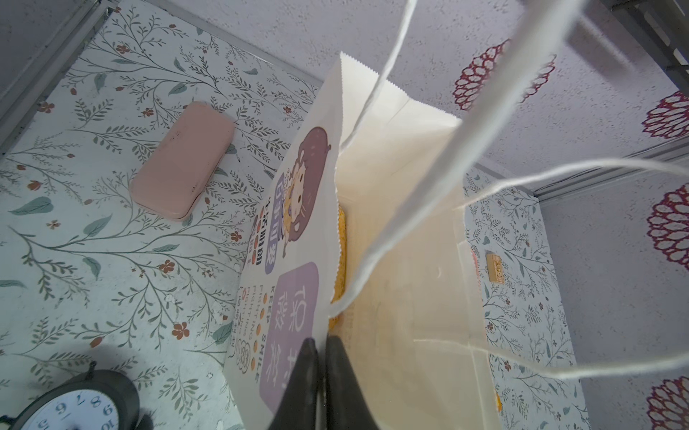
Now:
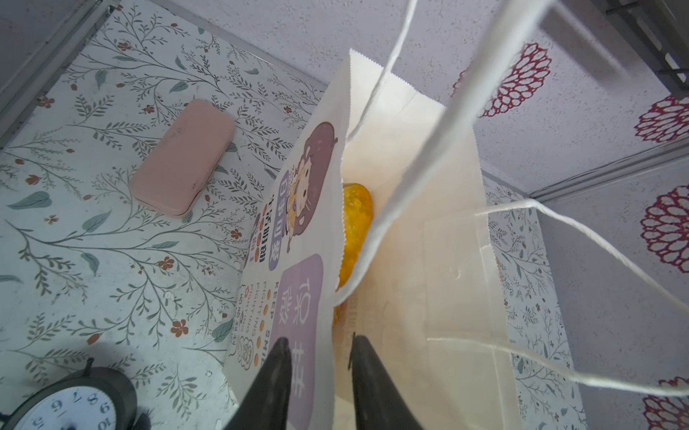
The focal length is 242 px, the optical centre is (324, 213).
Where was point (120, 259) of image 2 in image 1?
[122, 263]
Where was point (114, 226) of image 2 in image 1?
[115, 230]
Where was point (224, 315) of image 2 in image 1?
[224, 317]
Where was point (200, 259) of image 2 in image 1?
[200, 262]
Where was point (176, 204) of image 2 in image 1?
[176, 207]
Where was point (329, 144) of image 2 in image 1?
[322, 151]
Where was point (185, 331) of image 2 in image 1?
[186, 334]
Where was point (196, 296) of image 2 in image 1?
[197, 299]
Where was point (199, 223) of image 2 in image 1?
[199, 226]
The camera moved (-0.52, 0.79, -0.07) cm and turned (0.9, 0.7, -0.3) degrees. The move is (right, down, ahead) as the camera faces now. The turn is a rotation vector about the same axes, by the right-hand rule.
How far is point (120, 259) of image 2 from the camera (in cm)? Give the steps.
Match in image 1: (122, 263)
Lens distortion: small
Without the rotation = (122, 263) rotated by (-0.9, -0.7, 0.3) degrees = (116, 266)
Disparity in y = 266 - 259 = 7 px, too small to triangulate
Estimated depth: about 28.7 cm
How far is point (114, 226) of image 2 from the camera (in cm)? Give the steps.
Match in image 1: (115, 230)
Lens distortion: small
Without the rotation = (115, 230) rotated by (-0.9, -0.7, 0.3) degrees = (109, 233)
Disparity in y = 233 - 226 = 7 px, too small to triangulate
Estimated depth: about 29.3 cm
